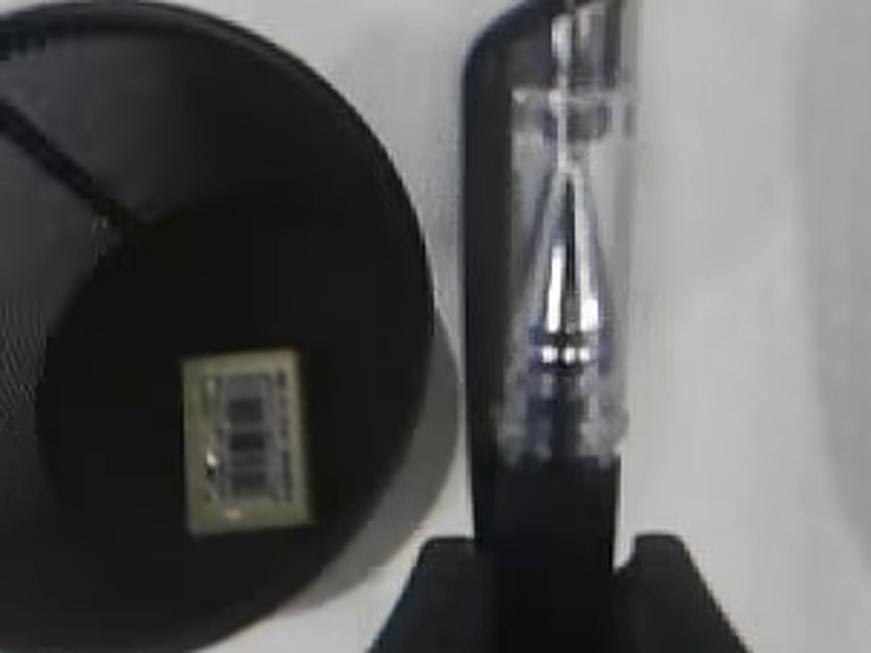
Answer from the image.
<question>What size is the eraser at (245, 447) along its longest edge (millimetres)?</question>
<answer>33 millimetres, roughly.</answer>
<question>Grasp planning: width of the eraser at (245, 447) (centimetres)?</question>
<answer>My estimate is 2 centimetres.</answer>
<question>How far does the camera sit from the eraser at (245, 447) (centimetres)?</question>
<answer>I'd estimate 26 centimetres.</answer>
